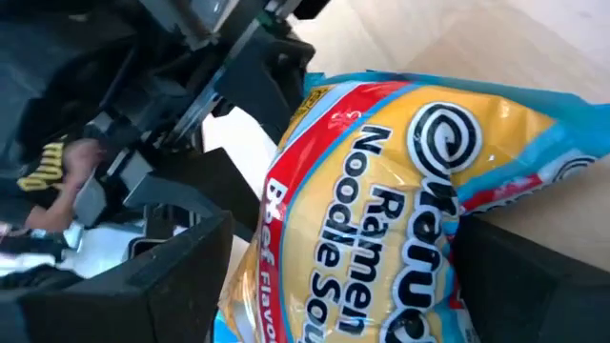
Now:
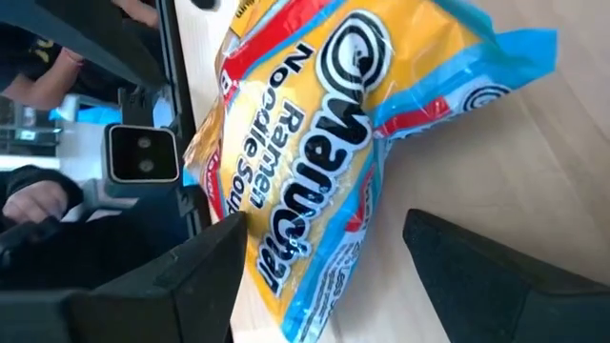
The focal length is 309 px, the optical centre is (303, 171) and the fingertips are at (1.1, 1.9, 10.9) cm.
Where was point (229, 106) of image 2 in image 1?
[286, 214]
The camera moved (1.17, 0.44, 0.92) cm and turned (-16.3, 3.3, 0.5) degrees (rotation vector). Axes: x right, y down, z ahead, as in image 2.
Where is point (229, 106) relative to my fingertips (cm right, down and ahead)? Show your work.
In image 1: (286, 214)
Lens distortion: small
Corrected for the turn = (286, 214) rotated by (16.3, -3.3, -0.5) degrees = (268, 126)
Shift in x = 268 - 229 = 39 px
Pixels from centre = 268 - 303 = -35 px
Depth = (focal length * move right - pixels from centre * move ahead) / shift = (309 * 1.17 - (-35) * 0.92) / 39 = (361.53 - (-32.2)) / 39 = 393.73 / 39 = 10.1 cm
Right of the camera = (x - centre x) * depth / focal length = (229 - 303) * 10.1 / 309 = -2.4 cm
Down from the camera = (y - centre y) * depth / focal length = (106 - 171) * 10.1 / 309 = -2.1 cm
From the fingertips = (right, down, depth) - fingertips = (-2.4, -2.1, 10.1) - (1.1, 1.9, 10.9) = (-3.5, -4.0, -0.8) cm
Between the fingers? no
